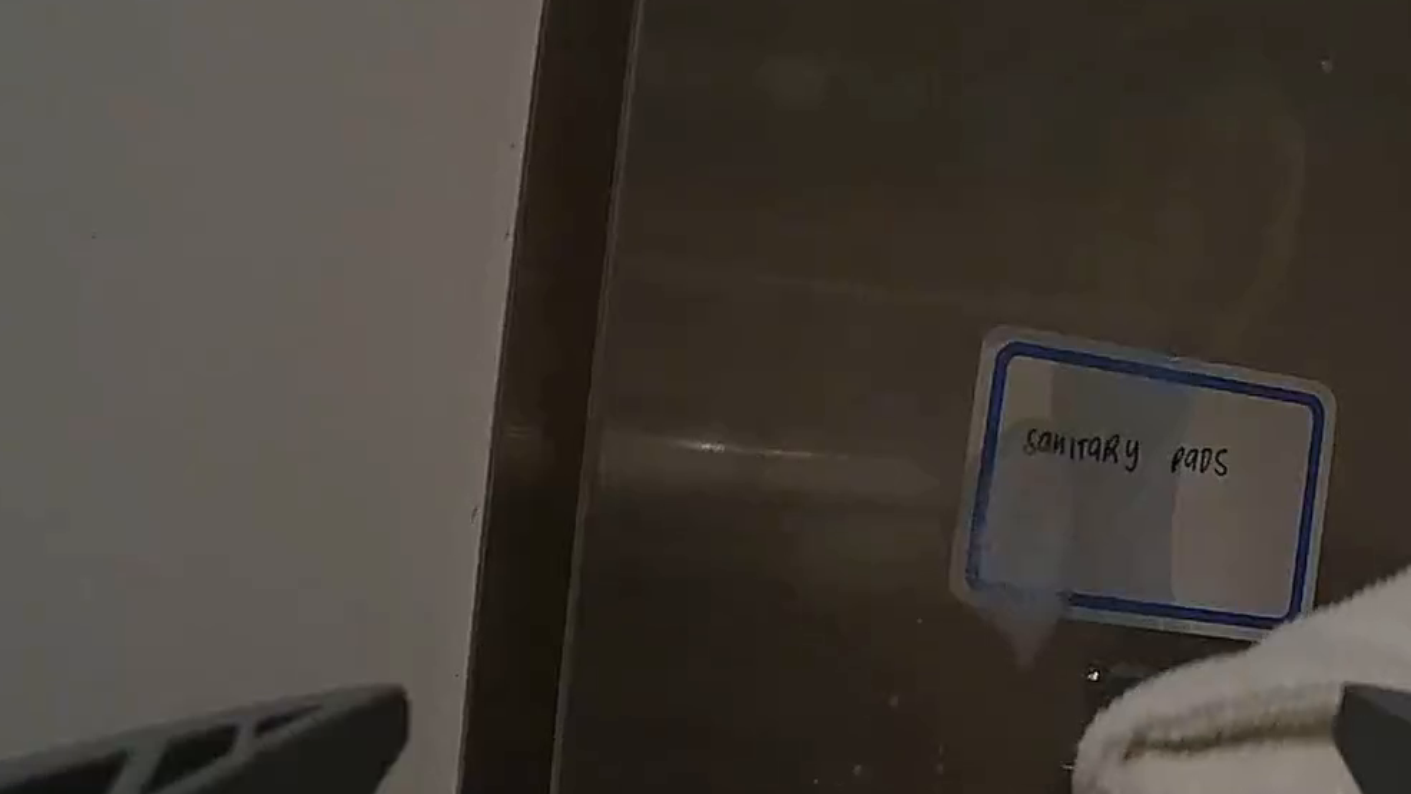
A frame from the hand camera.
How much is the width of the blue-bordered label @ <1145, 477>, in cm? About 5.8cm.
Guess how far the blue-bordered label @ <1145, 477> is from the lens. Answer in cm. 29.9cm.
